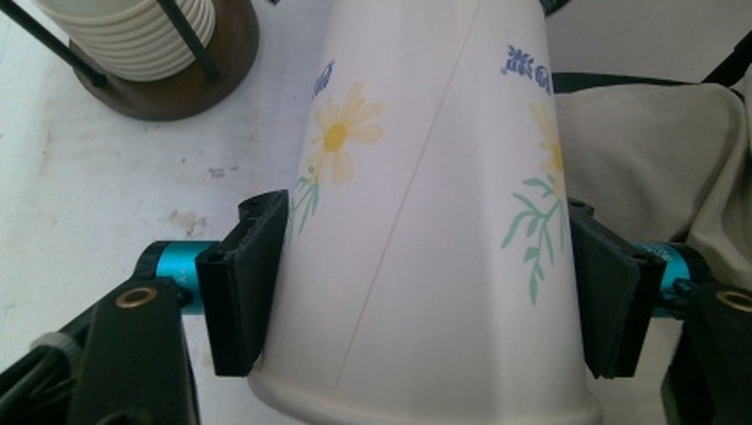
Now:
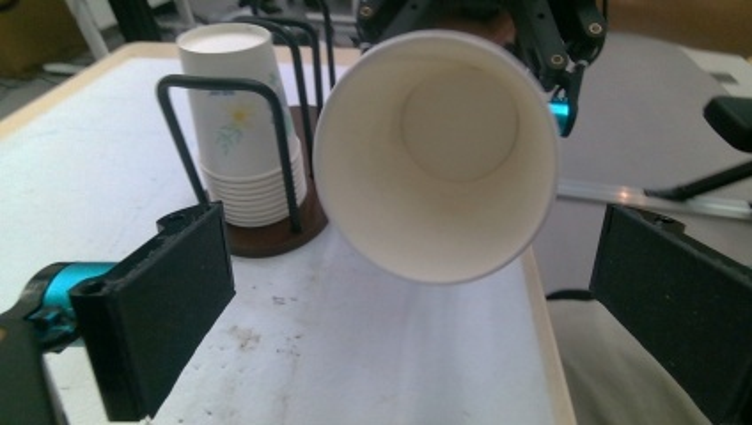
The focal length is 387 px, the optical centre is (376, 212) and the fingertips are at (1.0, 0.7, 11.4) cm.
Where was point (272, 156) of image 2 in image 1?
out of view
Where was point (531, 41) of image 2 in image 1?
out of view
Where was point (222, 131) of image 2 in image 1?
out of view
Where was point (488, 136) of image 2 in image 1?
out of view
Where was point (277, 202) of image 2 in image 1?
[175, 43]
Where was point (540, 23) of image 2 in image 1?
out of view
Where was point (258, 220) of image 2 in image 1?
[158, 71]
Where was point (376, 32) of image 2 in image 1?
out of view
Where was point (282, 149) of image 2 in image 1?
out of view
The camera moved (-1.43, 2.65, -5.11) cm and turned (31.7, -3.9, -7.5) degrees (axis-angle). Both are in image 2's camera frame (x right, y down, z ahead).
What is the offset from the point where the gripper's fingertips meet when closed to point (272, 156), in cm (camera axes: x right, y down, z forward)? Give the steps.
Match in image 1: out of view, so can't triangulate
Estimated depth ≈ 25.4 cm
Right of the camera = (x - centre x) * depth / focal length = (272 - 376) * 25.4 / 387 = -6.8 cm
Down from the camera = (y - centre y) * depth / focal length = (156 - 212) * 25.4 / 387 = -3.7 cm
From the fingertips = (right, down, depth) - fingertips = (-6.8, -3.7, 25.4) - (1.0, 0.7, 11.4) = (-7.8, -4.4, 14.0) cm
Would closing now pinch that exact spot? no
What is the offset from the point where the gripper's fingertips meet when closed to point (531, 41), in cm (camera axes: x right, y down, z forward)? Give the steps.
Match in image 1: out of view, so can't triangulate
Estimated depth ≈ 17.5 cm
Right of the camera = (x - centre x) * depth / focal length = (531 - 376) * 17.5 / 387 = 7.0 cm
Down from the camera = (y - centre y) * depth / focal length = (41 - 212) * 17.5 / 387 = -7.7 cm
From the fingertips = (right, down, depth) - fingertips = (7.0, -7.7, 17.5) - (1.0, 0.7, 11.4) = (6.0, -8.4, 6.1) cm
Would closing now pinch that exact spot? no
